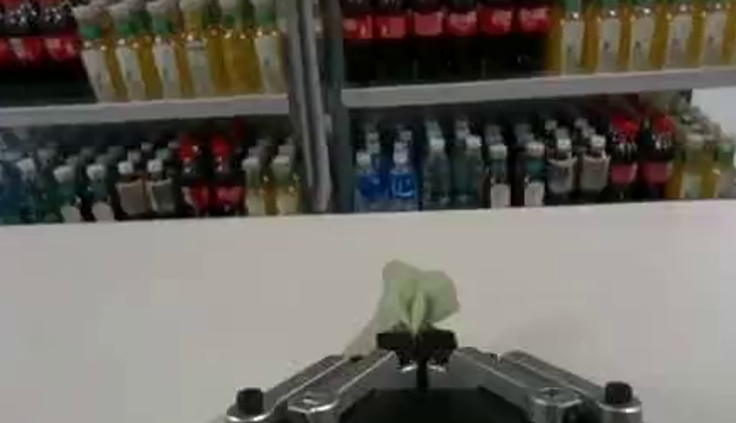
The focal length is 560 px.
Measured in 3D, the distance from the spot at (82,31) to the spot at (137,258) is 908mm.
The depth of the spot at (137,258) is 477mm.
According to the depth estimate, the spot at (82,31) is 1187mm from the camera.
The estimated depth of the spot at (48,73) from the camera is 1241mm.
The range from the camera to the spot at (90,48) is 1198mm.
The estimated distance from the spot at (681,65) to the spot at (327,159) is 771mm.
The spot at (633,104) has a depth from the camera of 1304mm.
